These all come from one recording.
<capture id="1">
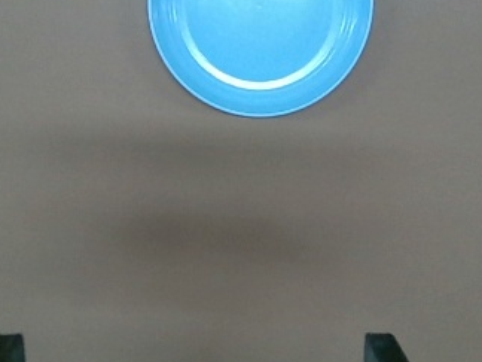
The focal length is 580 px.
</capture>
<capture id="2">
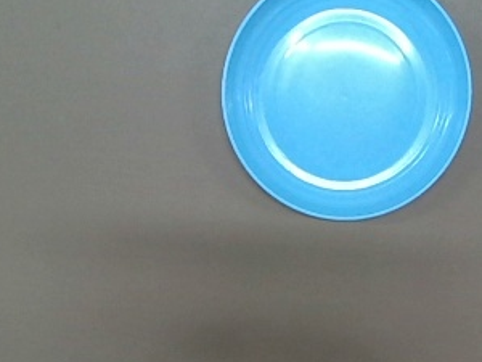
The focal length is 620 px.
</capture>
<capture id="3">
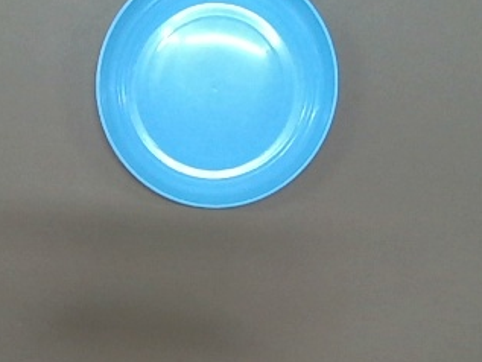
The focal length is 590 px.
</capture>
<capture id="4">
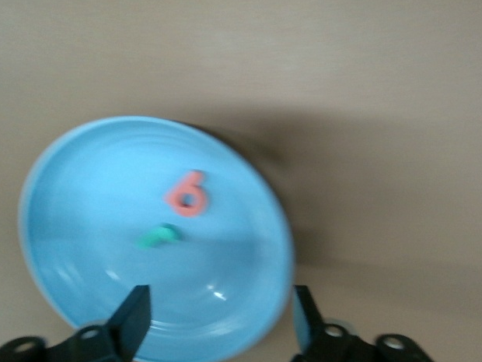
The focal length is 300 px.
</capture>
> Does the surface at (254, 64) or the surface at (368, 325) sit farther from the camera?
surface at (368, 325)
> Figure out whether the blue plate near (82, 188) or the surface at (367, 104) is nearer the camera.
surface at (367, 104)
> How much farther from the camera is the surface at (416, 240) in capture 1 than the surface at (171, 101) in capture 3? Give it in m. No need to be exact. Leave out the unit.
0.08
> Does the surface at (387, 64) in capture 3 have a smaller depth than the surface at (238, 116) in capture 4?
Nope
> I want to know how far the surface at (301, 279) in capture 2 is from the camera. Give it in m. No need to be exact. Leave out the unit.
0.54
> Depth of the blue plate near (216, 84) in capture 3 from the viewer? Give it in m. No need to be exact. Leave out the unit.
0.51
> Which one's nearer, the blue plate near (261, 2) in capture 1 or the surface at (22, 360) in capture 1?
surface at (22, 360) in capture 1
